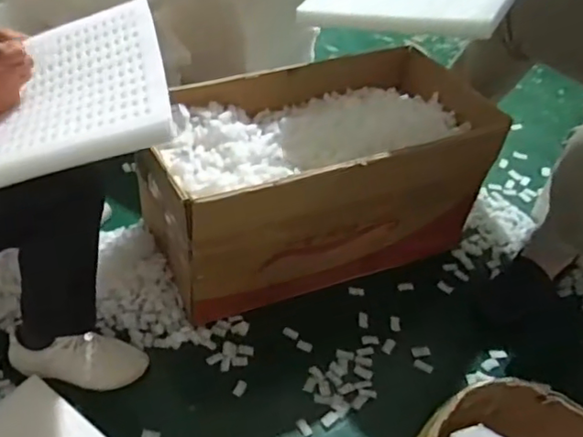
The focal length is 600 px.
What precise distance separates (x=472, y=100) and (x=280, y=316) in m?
0.555

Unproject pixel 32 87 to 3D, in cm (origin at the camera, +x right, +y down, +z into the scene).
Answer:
(-37.1, -18.8, 81.6)

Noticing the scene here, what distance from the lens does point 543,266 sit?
1.208m

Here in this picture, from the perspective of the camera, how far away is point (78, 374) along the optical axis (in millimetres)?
948

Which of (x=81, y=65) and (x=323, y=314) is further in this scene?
(x=323, y=314)

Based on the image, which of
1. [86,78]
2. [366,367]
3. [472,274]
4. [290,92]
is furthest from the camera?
[472,274]

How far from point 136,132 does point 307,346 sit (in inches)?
21.66

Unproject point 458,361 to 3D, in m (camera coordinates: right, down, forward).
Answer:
(0.350, 0.309, 1.333)

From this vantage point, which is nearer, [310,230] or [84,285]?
[84,285]

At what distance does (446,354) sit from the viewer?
1.335 m

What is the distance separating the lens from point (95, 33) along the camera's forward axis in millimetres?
873

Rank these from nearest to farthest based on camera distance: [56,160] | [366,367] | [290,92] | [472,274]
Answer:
[56,160] → [366,367] → [290,92] → [472,274]

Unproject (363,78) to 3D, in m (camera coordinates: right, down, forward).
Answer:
(0.139, -0.287, 1.274)

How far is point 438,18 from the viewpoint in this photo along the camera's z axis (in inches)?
39.62

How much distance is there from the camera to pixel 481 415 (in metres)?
0.648

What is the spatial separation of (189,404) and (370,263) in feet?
1.698

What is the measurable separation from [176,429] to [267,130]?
579 millimetres

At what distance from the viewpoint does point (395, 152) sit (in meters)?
1.057

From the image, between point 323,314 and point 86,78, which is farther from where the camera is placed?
point 323,314

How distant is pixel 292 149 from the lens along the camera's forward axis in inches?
44.80

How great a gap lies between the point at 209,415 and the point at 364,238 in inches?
19.41

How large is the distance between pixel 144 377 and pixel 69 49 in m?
0.554

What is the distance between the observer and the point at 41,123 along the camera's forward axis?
737 mm
